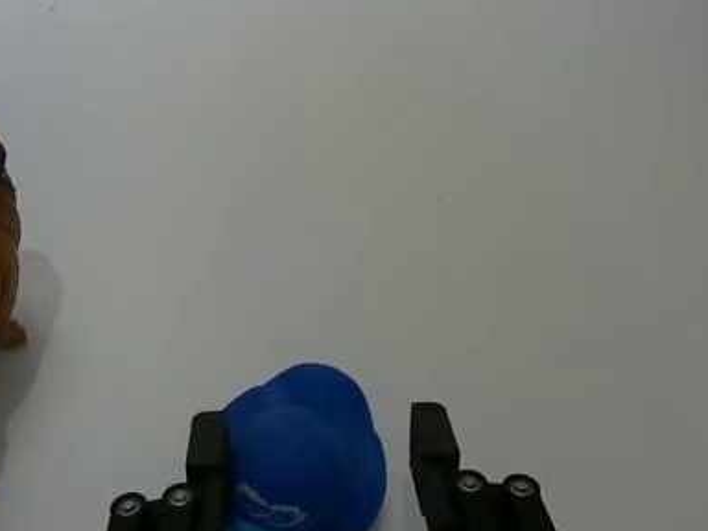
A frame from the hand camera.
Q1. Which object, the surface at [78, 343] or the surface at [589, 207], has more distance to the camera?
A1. surface at [589, 207]

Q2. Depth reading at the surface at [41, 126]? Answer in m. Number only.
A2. 0.266

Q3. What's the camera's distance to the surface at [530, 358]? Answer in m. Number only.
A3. 0.238

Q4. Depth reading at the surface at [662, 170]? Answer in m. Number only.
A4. 0.313

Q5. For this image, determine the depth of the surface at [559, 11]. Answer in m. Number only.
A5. 0.374

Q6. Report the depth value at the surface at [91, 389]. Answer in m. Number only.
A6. 0.204

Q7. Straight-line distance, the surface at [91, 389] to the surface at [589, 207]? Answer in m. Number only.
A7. 0.197

